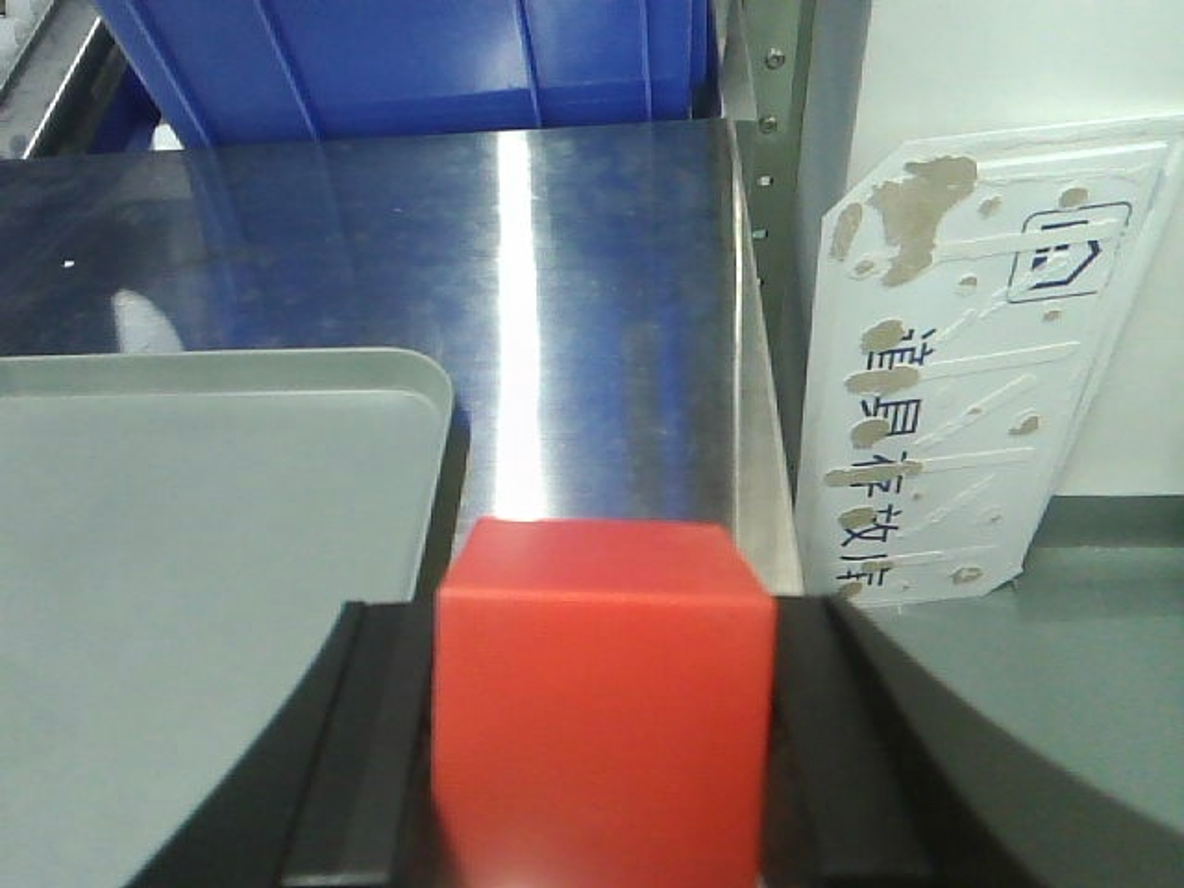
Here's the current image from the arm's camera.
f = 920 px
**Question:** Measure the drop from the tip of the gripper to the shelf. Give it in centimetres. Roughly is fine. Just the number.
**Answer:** 16

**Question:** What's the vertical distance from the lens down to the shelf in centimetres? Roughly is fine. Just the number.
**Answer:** 27

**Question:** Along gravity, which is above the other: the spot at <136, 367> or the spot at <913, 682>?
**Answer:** spot at <913, 682>

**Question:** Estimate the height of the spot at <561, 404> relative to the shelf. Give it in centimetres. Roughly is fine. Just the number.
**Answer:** 0

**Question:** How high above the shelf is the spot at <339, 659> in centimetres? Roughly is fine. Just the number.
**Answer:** 18

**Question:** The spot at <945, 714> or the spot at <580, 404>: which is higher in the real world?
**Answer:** spot at <945, 714>

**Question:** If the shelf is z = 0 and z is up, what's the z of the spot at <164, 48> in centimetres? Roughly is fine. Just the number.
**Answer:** 5

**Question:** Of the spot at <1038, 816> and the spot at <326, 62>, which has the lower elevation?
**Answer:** spot at <326, 62>

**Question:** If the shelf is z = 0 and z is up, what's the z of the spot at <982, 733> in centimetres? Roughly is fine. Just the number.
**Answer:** 19

